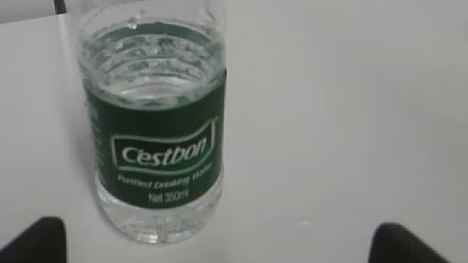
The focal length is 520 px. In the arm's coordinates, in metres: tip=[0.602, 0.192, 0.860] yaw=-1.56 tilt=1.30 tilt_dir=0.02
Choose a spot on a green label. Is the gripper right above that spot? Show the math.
Green label: at (157, 155)
Going straight down, the gripper lands: below the picture
Error right in the picture ≈ -0.024 m
Error up in the picture ≈ 0.069 m
Picture right, in the arm's axes = (cos(yaw), sin(yaw)) = (cos(-1.56), sin(-1.56)) = (0.011, -1.000)
Picture up, in the arm's axes = (-sin(yaw), cos(yaw)) = (1.000, 0.011)
Move = error right × picture right + error up × picture up = -0.024 × (0.011, -1.000) + 0.069 × (1.000, 0.011) = (0.069, 0.025) m
Target = tip + move = (0.602, 0.192) + (0.069, 0.025) = (0.671, 0.217) m
Distance to move = √(0.069² + 0.025²) = 0.073 m
Lined up (within 0.02 m)? 0.073 ≥ 0.02, so no
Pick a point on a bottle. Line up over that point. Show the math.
Bottle: at (145, 52)
Going straight down, the gripper lands: below the picture
Error right in the picture ≈ -0.027 m
Error up in the picture ≈ 0.082 m
Picture right, in the arm's axes = (cos(yaw), sin(yaw)) = (cos(-1.56), sin(-1.56)) = (0.011, -1.000)
Picture up, in the arm's axes = (-sin(yaw), cos(yaw)) = (1.000, 0.011)
Move = error right × picture right + error up × picture up = -0.027 × (0.011, -1.000) + 0.082 × (1.000, 0.011) = (0.082, 0.028) m
Target = tip + move = (0.602, 0.192) + (0.082, 0.028) = (0.684, 0.220) m
Distance to move = √(0.082² + 0.028²) = 0.087 m
Lined up before moving (within 0.02 m)? 0.087 ≥ 0.02, so no
